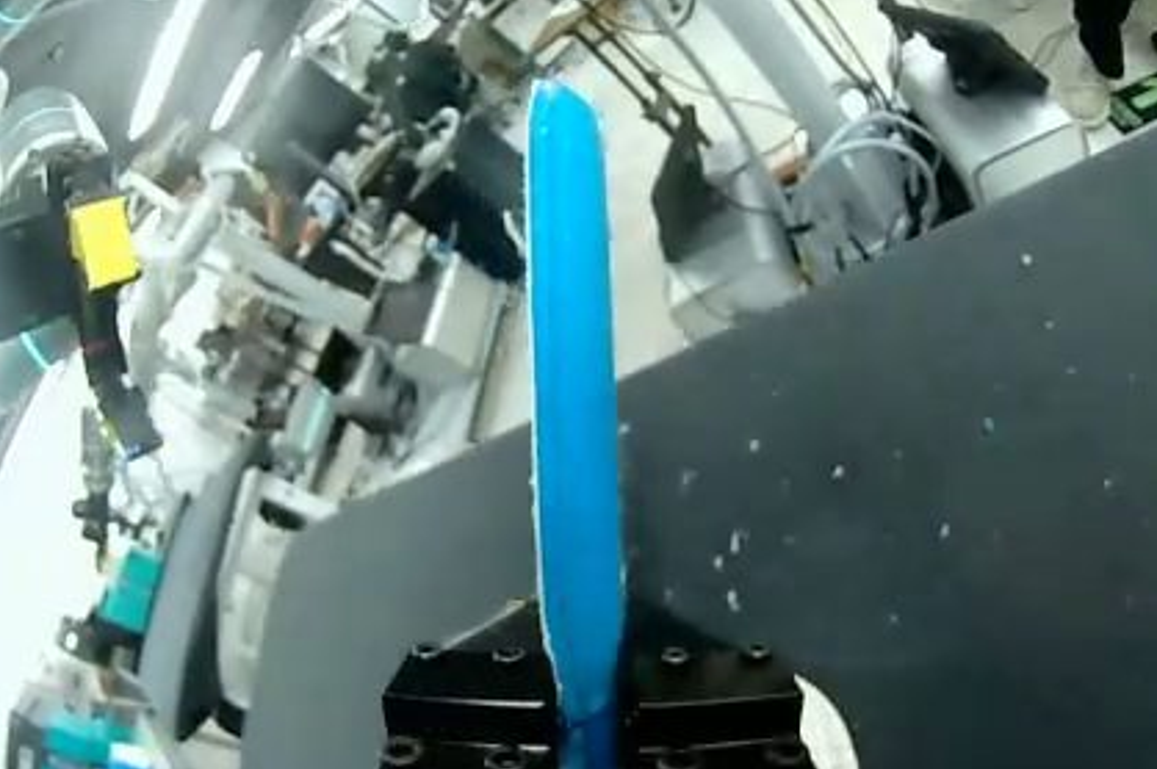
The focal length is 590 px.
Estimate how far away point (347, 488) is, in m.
2.446
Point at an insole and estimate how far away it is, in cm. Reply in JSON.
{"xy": [574, 402], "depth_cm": 8.3}
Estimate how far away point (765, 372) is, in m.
0.230
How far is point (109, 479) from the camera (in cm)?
101.2
